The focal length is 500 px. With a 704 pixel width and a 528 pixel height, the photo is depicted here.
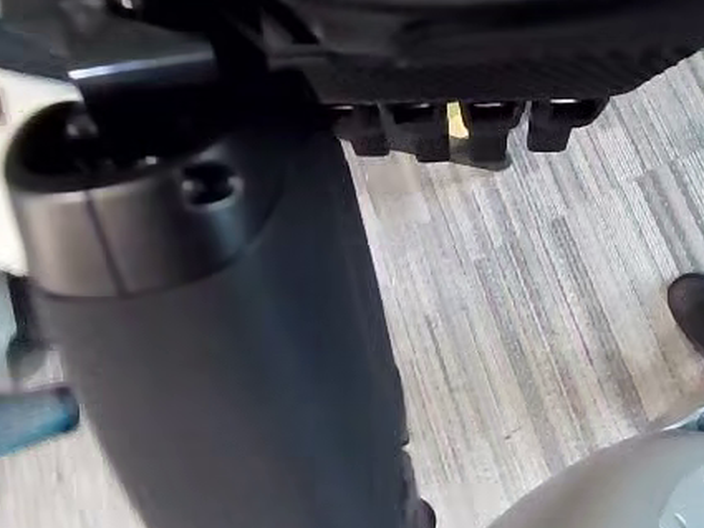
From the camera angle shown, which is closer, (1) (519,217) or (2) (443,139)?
(2) (443,139)

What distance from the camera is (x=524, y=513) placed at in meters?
0.20

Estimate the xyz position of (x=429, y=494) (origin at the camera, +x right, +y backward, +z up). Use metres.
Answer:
(0.117, -0.757, -0.337)

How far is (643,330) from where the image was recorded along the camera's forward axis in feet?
1.78

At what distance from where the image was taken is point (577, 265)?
23.31 inches

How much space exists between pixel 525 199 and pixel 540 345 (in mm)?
192

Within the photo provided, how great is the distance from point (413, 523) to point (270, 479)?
0.04 metres

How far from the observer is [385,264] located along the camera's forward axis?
801 mm

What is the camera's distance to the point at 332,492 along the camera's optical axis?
7.2 centimetres

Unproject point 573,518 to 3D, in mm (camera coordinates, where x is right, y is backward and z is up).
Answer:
(82, -182, -94)

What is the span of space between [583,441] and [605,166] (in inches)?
13.34

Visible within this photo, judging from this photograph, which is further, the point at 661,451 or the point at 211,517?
the point at 661,451

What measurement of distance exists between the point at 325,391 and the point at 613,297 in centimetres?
59.1

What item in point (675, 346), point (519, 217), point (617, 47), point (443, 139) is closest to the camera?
point (617, 47)

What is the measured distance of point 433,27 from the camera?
0.05 m

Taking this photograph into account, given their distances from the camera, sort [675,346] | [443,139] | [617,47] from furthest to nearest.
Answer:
[675,346] > [443,139] > [617,47]

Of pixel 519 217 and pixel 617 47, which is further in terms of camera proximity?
pixel 519 217

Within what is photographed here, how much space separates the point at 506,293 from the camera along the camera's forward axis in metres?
0.66

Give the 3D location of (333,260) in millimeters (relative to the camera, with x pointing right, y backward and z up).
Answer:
(-2, -64, 1)

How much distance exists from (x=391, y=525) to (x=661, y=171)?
57.6cm

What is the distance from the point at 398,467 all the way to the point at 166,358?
4.6 centimetres

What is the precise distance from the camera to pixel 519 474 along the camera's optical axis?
657 millimetres

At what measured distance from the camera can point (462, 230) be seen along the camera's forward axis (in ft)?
2.30
